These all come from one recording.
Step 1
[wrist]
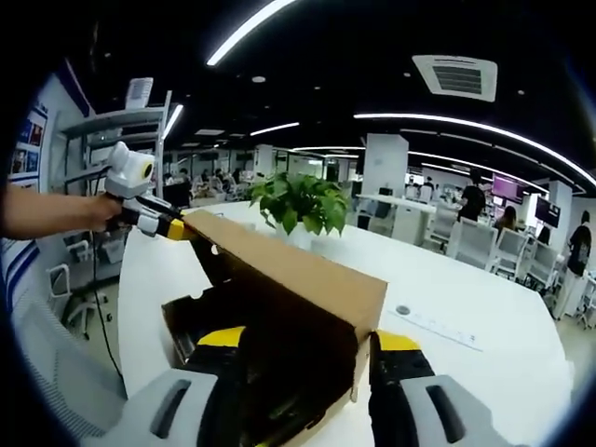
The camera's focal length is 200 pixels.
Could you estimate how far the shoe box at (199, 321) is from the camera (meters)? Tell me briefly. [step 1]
0.31 meters or so.
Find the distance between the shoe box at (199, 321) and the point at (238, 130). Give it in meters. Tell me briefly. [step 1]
Best guess: 6.27 meters.
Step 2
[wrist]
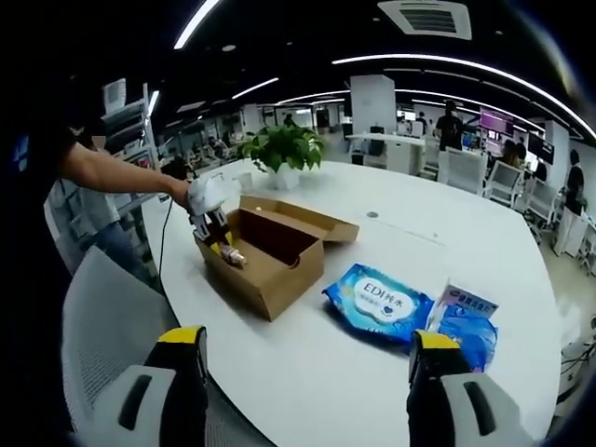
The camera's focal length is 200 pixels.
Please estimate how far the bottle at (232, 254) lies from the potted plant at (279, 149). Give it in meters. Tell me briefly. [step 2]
Looks like 0.50 meters.
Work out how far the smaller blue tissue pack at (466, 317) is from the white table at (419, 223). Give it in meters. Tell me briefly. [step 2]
Around 0.39 meters.
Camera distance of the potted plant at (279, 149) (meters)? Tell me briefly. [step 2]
Looks like 0.73 meters.
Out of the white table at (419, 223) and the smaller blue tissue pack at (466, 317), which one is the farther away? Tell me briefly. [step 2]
It would be the white table.
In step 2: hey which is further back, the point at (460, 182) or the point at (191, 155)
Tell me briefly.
It would be the point at (191, 155).
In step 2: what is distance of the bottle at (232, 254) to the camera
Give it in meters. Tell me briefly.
The camera is 0.44 meters from the bottle at (232, 254).
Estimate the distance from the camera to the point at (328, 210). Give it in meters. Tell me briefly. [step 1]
About 0.63 meters from the camera.
